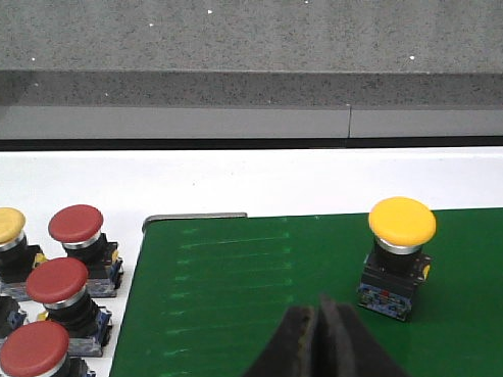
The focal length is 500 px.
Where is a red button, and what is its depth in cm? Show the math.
Position in the image: (77, 224)
Endpoints: (49, 223), (102, 223)
Span in the image = 102 - 49 = 53 px
True span: about 3.7 cm
Depth = focal length * true span / span in the image = 500 * 3.7 / 53 = 34.9 cm
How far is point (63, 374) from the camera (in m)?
0.312
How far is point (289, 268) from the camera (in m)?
0.354
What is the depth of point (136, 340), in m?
0.309
